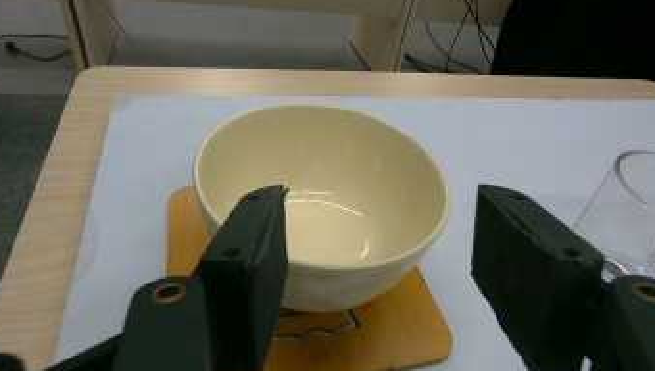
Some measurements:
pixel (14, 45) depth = 173 centimetres
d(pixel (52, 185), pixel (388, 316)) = 24 centimetres
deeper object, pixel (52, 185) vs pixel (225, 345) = pixel (52, 185)
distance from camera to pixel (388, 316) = 22 centimetres
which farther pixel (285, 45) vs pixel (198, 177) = pixel (285, 45)
